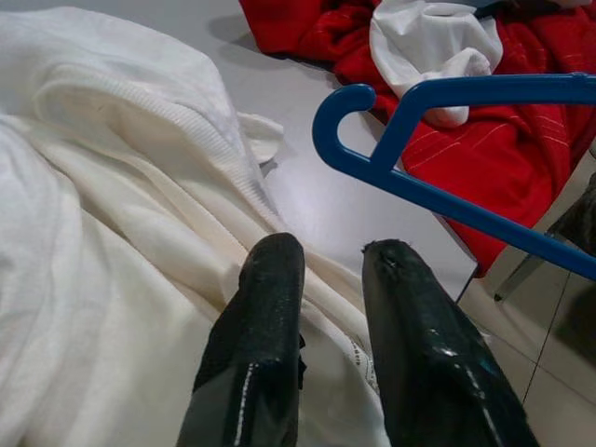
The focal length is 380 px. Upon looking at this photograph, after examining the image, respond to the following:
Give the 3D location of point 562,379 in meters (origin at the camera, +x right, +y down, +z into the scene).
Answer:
(0.617, 0.349, 0.875)

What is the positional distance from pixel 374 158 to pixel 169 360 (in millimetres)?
85

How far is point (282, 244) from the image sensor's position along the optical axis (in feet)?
0.311

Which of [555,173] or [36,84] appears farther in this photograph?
[555,173]

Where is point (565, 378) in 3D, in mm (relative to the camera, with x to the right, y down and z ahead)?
(628, 348, 878)

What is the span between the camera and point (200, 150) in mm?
130

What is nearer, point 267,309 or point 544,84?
point 267,309

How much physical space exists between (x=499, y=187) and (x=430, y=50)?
4.81 inches

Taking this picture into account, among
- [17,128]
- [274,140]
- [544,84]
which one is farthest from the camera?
[274,140]

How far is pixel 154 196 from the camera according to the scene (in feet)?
0.445

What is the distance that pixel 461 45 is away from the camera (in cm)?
28.2

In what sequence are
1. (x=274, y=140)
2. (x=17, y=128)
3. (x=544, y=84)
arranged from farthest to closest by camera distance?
(x=274, y=140) > (x=17, y=128) > (x=544, y=84)

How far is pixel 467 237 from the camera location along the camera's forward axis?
0.684ft

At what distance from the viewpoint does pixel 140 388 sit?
4.10 inches

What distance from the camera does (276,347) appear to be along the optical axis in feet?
0.200

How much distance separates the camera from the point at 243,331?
6.3 cm

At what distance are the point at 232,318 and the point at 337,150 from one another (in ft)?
0.230

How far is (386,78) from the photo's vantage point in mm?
281

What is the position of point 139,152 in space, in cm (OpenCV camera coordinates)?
(-5.9, -2.8, 13.5)

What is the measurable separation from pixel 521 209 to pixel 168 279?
0.718 ft

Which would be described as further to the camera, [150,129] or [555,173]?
[555,173]

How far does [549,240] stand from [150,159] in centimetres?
14.6
